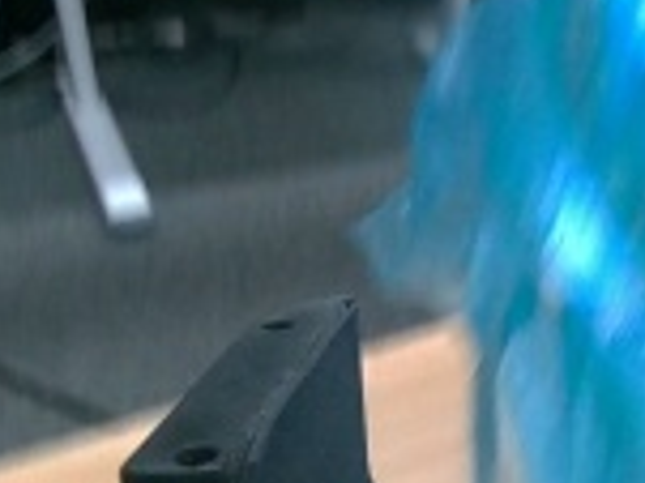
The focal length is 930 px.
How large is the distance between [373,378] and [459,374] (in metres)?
0.04

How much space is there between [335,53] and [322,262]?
2.387 feet

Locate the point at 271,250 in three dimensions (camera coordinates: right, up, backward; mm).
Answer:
(-75, -15, -1574)

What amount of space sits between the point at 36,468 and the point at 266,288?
104.4 centimetres

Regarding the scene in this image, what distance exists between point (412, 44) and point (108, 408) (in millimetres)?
1201

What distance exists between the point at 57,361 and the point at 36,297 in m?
0.14

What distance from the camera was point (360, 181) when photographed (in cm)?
173.3

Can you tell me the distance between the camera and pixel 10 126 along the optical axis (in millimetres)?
1849

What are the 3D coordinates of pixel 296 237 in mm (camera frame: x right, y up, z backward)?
(-35, 6, -1602)

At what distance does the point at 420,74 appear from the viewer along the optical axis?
2063 mm

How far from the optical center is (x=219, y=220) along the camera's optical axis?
1.64m

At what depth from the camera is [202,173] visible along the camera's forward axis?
1746mm

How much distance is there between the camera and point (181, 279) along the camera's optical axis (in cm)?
151.5

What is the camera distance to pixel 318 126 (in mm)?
1878

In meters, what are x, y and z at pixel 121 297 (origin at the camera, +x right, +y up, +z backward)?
(-0.286, -0.086, -1.485)

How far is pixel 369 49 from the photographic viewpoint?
214.5 centimetres

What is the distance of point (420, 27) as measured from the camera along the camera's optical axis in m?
2.23
